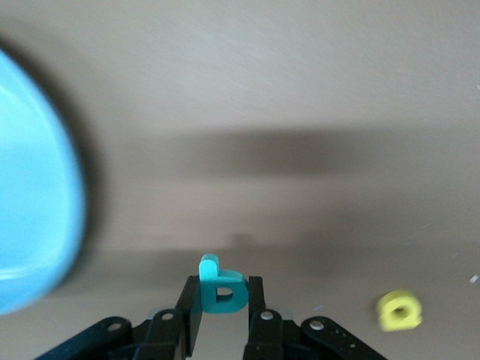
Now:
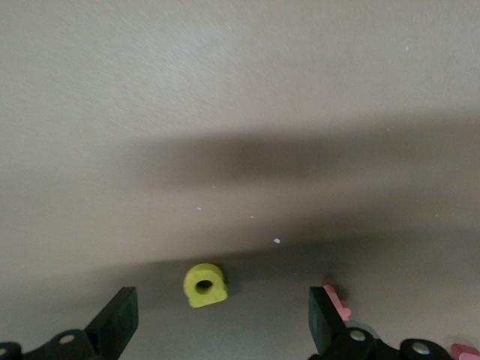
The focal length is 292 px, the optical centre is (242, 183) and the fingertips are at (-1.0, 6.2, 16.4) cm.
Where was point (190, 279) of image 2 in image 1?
[388, 305]
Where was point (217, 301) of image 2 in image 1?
[408, 328]
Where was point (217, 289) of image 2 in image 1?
[411, 318]
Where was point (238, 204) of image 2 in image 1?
[445, 242]
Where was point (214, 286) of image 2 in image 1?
[409, 315]
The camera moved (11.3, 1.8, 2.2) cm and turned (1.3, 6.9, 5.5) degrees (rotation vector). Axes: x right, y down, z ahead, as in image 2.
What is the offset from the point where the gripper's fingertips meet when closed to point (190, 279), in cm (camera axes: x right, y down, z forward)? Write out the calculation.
Match in image 1: (388, 305)
Lens distortion: small
Without the rotation = (388, 305) rotated by (-1.3, -6.9, -5.5) degrees = (358, 294)
Shift in x = 358 - 190 = 168 px
Pixels from centre = 358 - 242 = 116 px
Depth = (focal length * move right - pixels from centre * move ahead) / shift = (292 * 11.3 - 116 * 2.2) / 168 = (3299.6 - 255.2) / 168 = 3044.4 / 168 = 18.1 cm
Right of the camera = (x - centre x) * depth / focal length = (190 - 242) * 18.1 / 292 = -3.2 cm
Down from the camera = (y - centre y) * depth / focal length = (279 - 183) * 18.1 / 292 = 6.0 cm
From the fingertips = (right, down, depth) - fingertips = (-3.2, 6.0, 18.1) - (-1.0, 6.2, 16.4) = (-2.2, -0.2, 1.7) cm
Between the fingers? no
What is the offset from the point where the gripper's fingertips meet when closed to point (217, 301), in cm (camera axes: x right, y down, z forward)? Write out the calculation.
Match in image 1: (408, 328)
Lens distortion: small
Without the rotation = (408, 328) rotated by (-1.3, -6.9, -5.5) degrees = (378, 313)
Shift in x = 378 - 217 = 161 px
Pixels from centre = 378 - 242 = 136 px
Depth = (focal length * move right - pixels from centre * move ahead) / shift = (292 * 11.3 - 136 * 2.2) / 161 = (3299.6 - 299.2) / 161 = 3000.4 / 161 = 18.6 cm
Right of the camera = (x - centre x) * depth / focal length = (217 - 242) * 18.6 / 292 = -1.6 cm
Down from the camera = (y - centre y) * depth / focal length = (301 - 183) * 18.6 / 292 = 7.5 cm
From the fingertips = (right, down, depth) - fingertips = (-1.6, 7.5, 18.6) - (-1.0, 6.2, 16.4) = (-0.6, 1.3, 2.2) cm
Between the fingers? no
